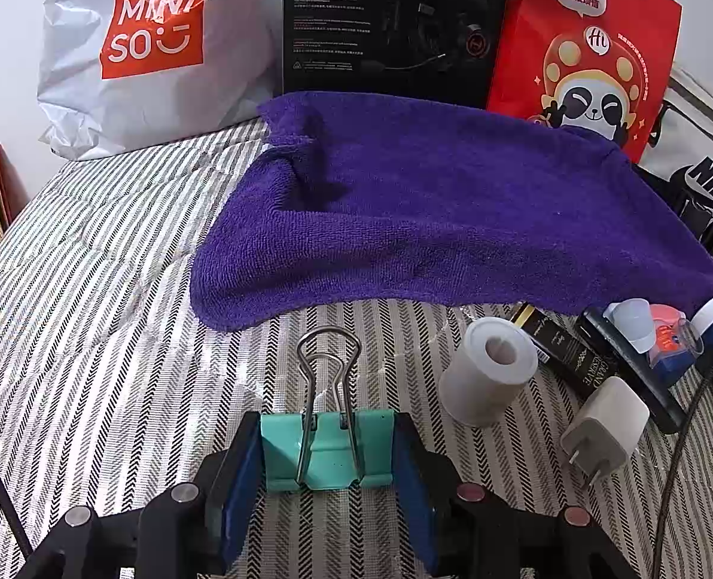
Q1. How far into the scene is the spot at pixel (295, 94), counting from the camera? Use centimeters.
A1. 27.3 centimeters

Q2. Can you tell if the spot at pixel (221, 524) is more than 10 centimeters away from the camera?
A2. no

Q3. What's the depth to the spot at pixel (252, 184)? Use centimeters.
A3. 16.5 centimeters

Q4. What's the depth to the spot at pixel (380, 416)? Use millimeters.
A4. 105 millimeters

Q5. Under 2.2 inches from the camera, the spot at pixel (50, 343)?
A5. no

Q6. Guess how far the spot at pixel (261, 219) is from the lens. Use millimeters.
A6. 142 millimeters

